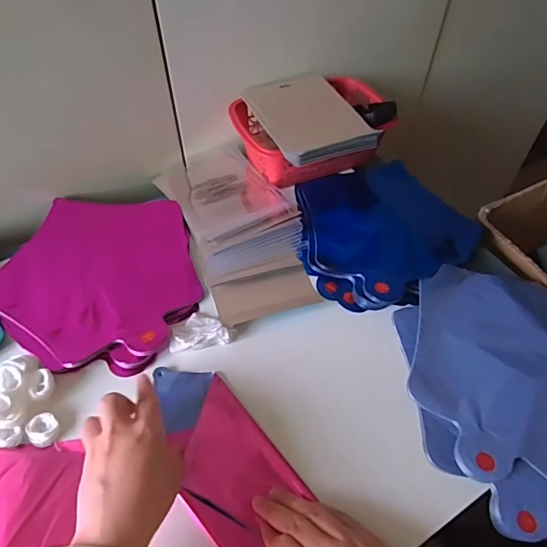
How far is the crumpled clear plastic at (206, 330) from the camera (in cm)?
45.0
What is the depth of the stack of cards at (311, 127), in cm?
56.7
